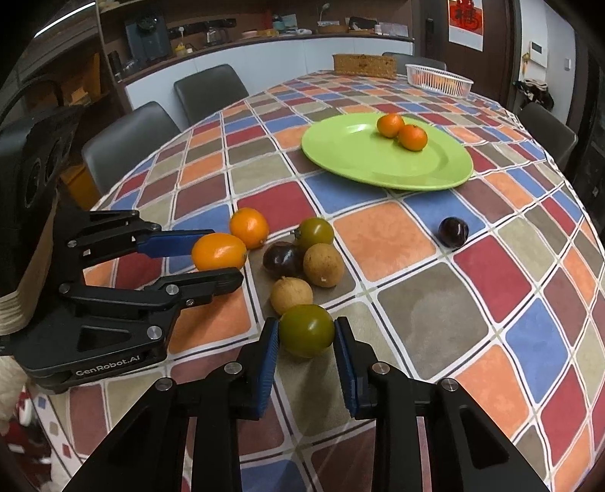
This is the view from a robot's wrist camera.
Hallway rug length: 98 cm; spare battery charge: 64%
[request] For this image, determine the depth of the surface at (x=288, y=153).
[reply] Maybe 29.6cm.
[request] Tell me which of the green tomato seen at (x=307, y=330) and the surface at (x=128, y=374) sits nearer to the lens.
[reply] That's the green tomato seen at (x=307, y=330).
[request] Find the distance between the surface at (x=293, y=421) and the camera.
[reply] Estimated at 10.5cm.
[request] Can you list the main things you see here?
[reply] Small fruits, plate, baskets, chairs, robot grippers
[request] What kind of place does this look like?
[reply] A dining area near a kitchen counter
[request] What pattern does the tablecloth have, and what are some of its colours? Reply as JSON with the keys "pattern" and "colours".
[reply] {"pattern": "checkered tiles", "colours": ["red", "blue", "orange", "brown", "beige"]}
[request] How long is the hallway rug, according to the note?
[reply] The hallway rug is 98 cm long.
